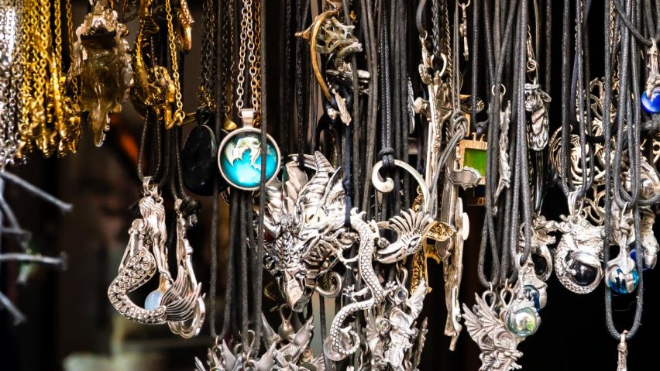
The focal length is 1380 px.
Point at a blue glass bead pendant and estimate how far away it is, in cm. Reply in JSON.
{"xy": [655, 84], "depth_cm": 55.5}
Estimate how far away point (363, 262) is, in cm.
54.0
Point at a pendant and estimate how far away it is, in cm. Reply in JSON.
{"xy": [101, 52], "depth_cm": 52.1}
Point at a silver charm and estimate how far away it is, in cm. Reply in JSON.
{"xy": [303, 228], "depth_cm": 54.2}
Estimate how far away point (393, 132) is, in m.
0.559
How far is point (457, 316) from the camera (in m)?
0.558
